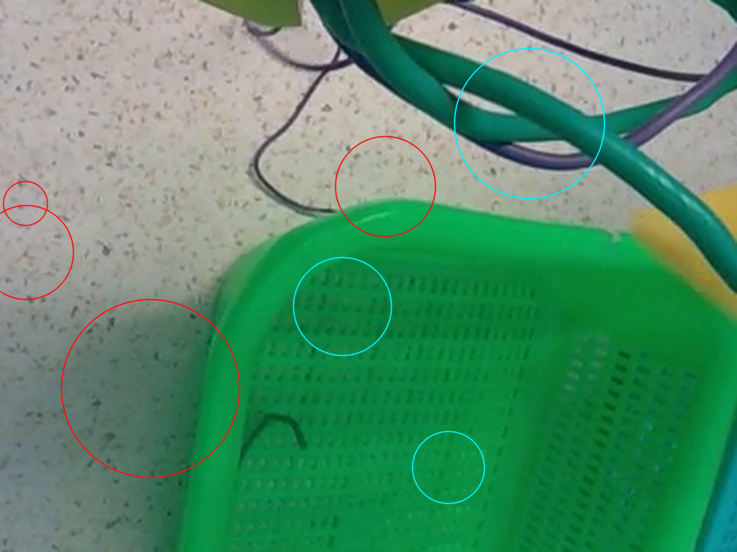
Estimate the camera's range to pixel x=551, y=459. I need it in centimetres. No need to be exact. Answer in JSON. {"estimate_cm": 45}
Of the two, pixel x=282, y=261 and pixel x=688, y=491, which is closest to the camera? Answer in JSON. {"estimate": "pixel x=282, y=261"}
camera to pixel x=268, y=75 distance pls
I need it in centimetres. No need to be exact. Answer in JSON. {"estimate_cm": 33}
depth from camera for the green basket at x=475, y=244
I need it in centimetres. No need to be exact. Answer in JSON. {"estimate_cm": 29}
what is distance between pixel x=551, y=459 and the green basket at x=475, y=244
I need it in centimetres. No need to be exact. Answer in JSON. {"estimate_cm": 21}
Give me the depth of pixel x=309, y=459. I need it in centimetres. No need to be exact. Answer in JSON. {"estimate_cm": 39}
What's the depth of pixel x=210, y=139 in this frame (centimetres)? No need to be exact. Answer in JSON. {"estimate_cm": 33}
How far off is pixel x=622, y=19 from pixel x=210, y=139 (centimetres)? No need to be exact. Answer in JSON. {"estimate_cm": 22}
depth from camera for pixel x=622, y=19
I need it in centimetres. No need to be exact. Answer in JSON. {"estimate_cm": 41}
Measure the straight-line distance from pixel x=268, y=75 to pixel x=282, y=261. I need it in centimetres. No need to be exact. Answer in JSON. {"estimate_cm": 11}
